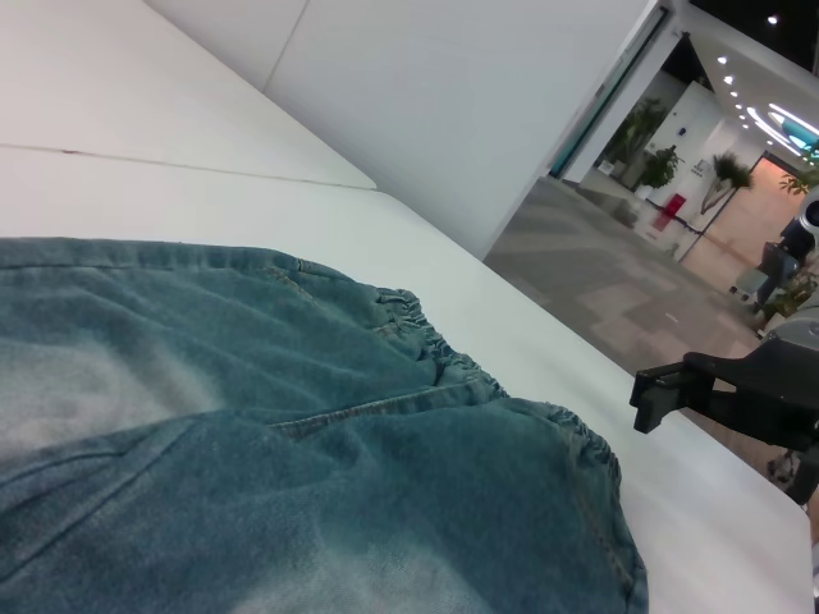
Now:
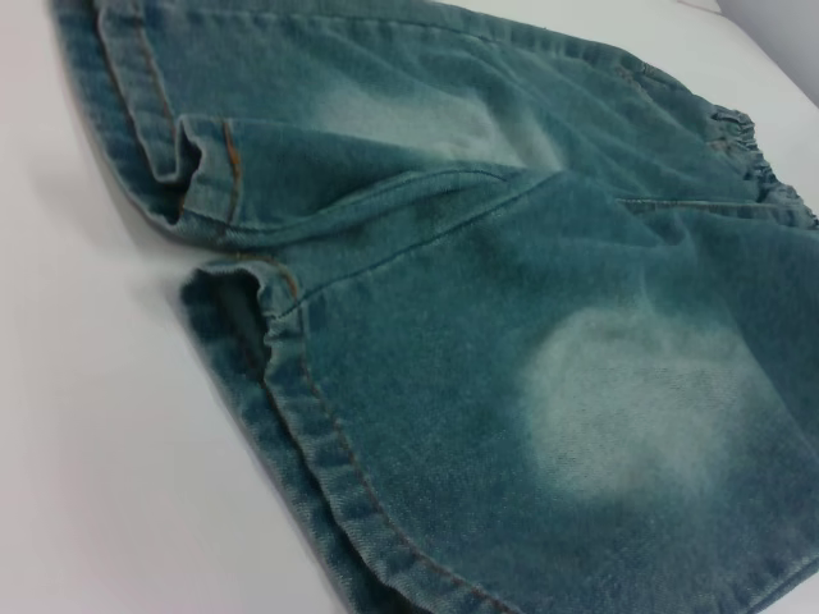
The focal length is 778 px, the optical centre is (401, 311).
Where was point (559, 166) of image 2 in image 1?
[210, 400]
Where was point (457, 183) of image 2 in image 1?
[38, 487]
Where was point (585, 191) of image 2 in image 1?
[234, 434]
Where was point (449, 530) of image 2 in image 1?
out of view
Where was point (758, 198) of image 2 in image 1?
[435, 379]
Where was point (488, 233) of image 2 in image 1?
[95, 540]
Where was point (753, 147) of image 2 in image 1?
[422, 322]
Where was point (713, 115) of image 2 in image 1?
[377, 299]
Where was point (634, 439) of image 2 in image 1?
out of view
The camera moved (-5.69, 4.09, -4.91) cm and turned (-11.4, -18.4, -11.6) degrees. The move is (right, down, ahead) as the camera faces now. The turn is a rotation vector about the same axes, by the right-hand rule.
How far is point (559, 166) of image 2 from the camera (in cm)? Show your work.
Same point in image 1: (210, 400)
Lens distortion: small
Without the rotation = (210, 400) rotated by (11.4, 18.4, 11.6) degrees = (465, 230)
Disparity in x = 465 - 559 = -94 px
Pixels from centre = 465 - 401 = 64 px
Depth = (focal length · move right - pixels from centre · move ahead) / disparity = (778 · (-5.69) - 64 · (-4.91)) / (-94) = (-4426.82 - (-314.24)) / (-94) = -4112.58 / (-94) = 43.8 cm
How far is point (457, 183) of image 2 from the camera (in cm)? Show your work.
Same point in image 1: (38, 487)
Lens distortion: small
Without the rotation = (38, 487) rotated by (11.4, 18.4, 11.6) degrees = (304, 276)
Disparity in x = 304 - 457 = -153 px
Pixels from centre = 304 - 401 = -97 px
Depth = (focal length · move right - pixels from centre · move ahead) / disparity = (778 · (-5.69) - (-97) · (-4.91)) / (-153) = (-4426.82 - 476.27) / (-153) = -4903.09 / (-153) = 32.0 cm
